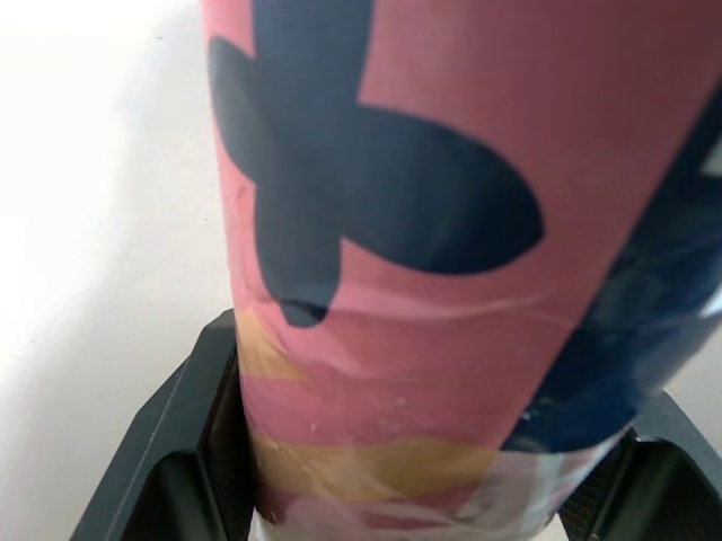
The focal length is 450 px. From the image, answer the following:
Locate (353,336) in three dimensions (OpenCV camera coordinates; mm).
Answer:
(-1, 8, 54)

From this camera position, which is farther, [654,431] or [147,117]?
[147,117]

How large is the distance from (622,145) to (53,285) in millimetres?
146

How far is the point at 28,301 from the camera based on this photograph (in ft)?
0.42

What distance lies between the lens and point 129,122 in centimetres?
15.8

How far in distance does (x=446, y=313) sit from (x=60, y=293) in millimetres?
124

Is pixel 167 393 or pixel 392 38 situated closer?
pixel 392 38

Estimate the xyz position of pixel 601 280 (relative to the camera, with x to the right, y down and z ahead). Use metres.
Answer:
(0.027, 0.001, 0.050)

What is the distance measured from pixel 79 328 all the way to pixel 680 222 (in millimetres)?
138

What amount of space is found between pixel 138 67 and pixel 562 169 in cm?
17.9

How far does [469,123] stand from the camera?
44 millimetres

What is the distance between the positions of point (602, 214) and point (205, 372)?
0.06 m

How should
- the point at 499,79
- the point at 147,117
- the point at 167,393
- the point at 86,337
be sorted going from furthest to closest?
the point at 147,117
the point at 86,337
the point at 167,393
the point at 499,79

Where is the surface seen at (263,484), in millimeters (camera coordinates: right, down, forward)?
(-15, 32, 67)

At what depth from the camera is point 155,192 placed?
0.476 ft

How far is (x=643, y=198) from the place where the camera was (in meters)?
0.05

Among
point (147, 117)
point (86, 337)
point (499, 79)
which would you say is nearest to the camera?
point (499, 79)

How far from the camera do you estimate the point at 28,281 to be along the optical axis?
0.13m

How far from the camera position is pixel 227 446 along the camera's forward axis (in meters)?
0.06

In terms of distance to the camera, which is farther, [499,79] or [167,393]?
[167,393]

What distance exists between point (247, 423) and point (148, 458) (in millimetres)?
14

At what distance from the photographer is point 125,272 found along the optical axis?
0.13m

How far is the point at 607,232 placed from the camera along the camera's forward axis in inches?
1.88
